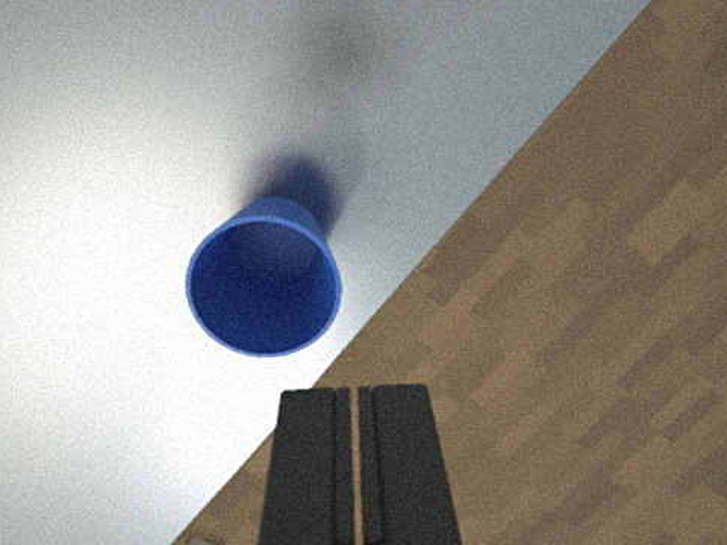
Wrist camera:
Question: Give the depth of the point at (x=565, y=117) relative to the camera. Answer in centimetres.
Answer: Somewhere near 127.6 cm.

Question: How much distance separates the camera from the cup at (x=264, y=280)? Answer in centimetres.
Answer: 43.9 cm from the camera.

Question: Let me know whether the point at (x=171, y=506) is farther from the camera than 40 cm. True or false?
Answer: true

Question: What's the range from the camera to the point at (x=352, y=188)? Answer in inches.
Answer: That's 16.7 in.

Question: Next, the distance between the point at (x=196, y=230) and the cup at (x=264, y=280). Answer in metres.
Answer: Around 0.055 m, point to point.

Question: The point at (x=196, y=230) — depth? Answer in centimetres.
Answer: 43.0 cm, roughly.

